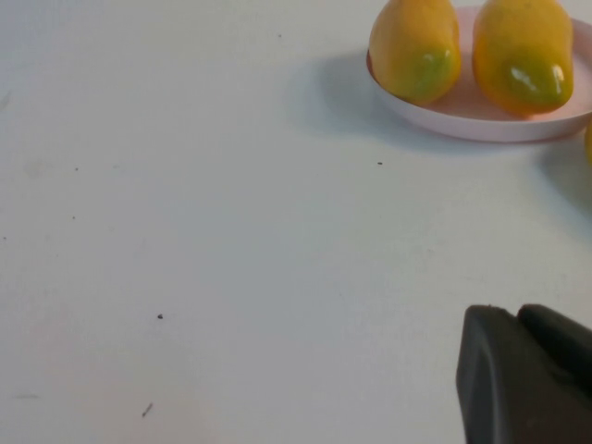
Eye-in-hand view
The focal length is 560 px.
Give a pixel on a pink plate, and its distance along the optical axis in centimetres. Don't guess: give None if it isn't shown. column 481, row 125, 35.7 cm
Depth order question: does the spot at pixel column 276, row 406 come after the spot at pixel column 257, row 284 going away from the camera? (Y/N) N.
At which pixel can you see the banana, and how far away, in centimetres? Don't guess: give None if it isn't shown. None
